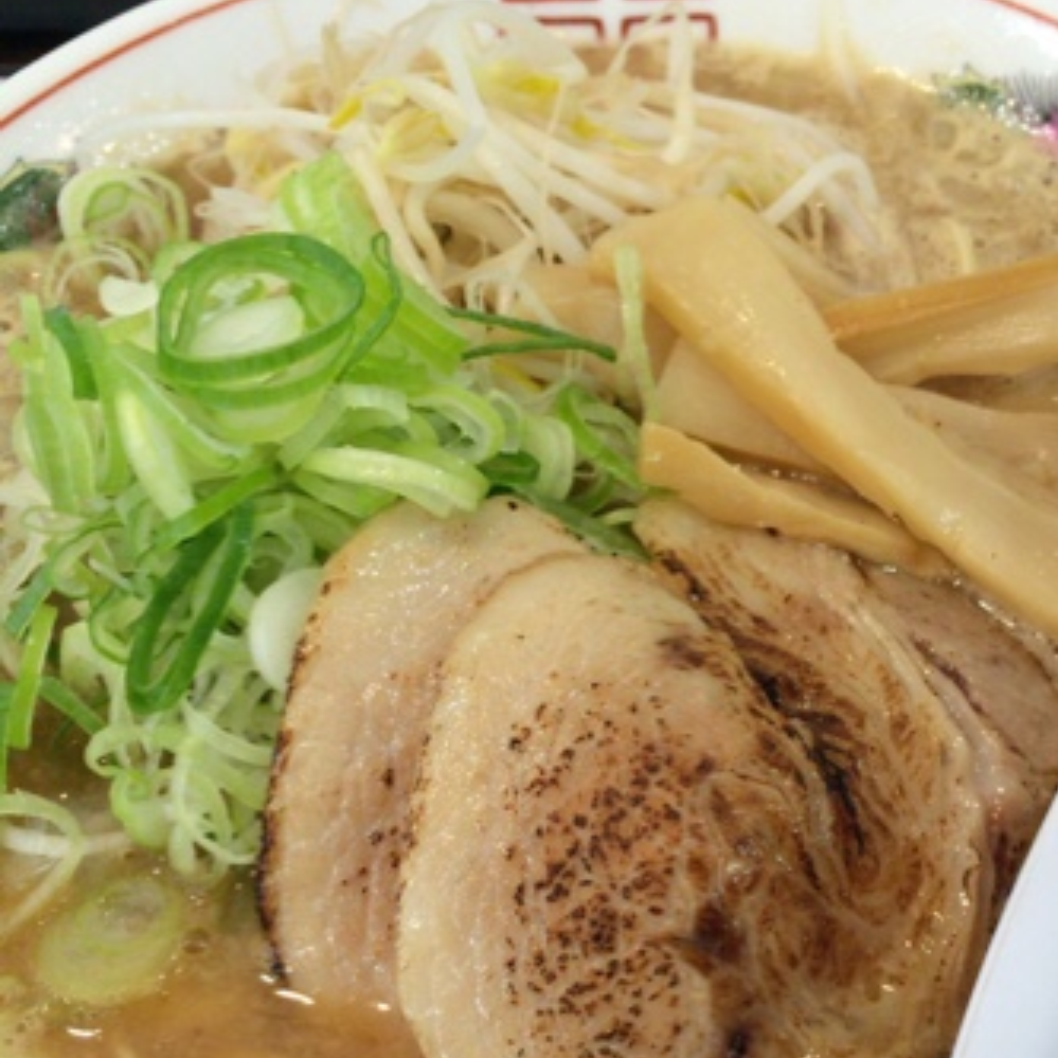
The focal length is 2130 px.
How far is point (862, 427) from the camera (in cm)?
31.7
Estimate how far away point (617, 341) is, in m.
0.340
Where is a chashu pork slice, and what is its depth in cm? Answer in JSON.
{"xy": [665, 875], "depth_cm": 27.8}
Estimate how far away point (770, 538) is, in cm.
32.0
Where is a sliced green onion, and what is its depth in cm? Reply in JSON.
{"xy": [204, 602], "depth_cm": 30.0}
